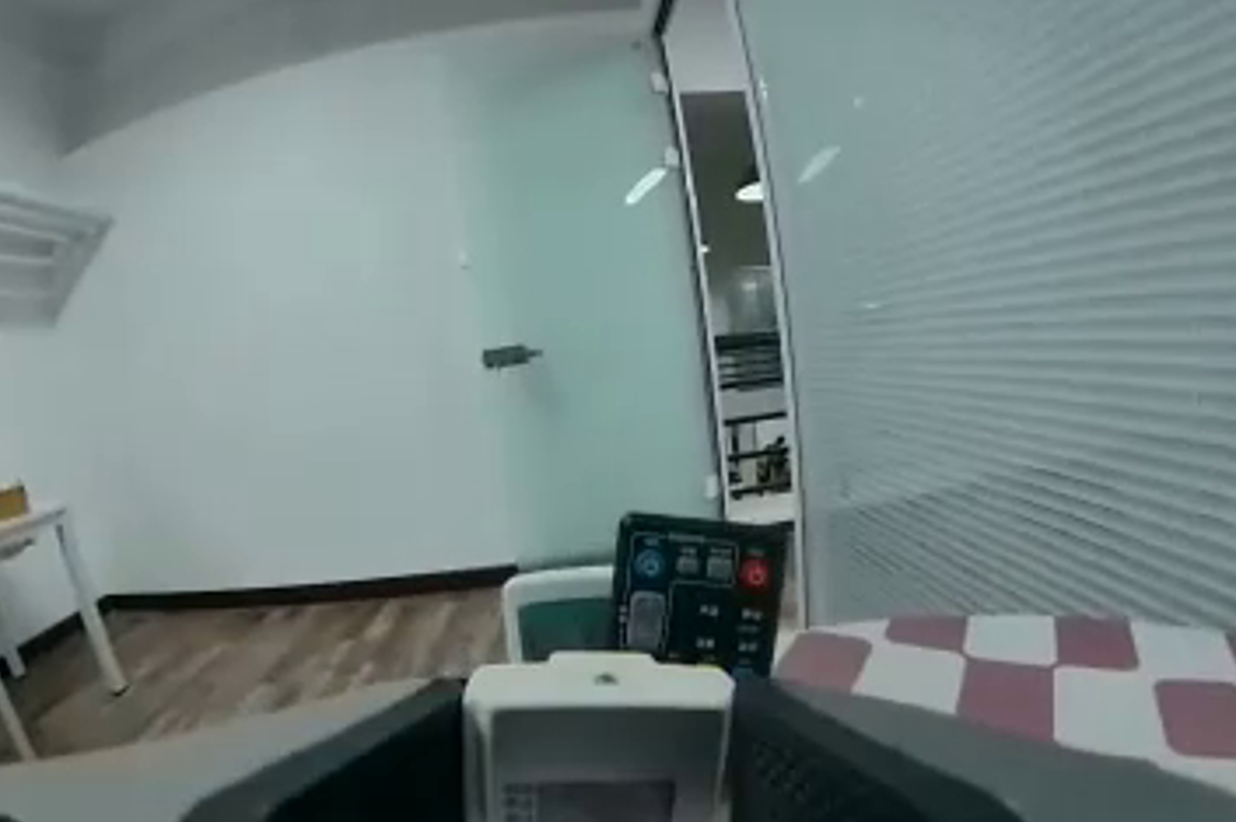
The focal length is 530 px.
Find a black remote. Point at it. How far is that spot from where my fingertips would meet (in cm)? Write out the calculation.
Where the fingertips would meet: pixel (566, 681), depth ≈ 10.7 cm
Black remote: pixel (702, 589), depth ≈ 13.7 cm
Forward = object depth - fingertip depth = 13.7 - 10.7 = 3.0 cm
Right of the fingertips ≈ 3.4 cm
Down from the fingertips ≈ -1.1 cm
Total distance = √(forward² + right² + down²) = √(3.0² + 3.4² + (-1.1)²) = 4.7 cm
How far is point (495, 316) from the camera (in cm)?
212.6
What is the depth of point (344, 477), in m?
2.201
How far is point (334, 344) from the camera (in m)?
2.122
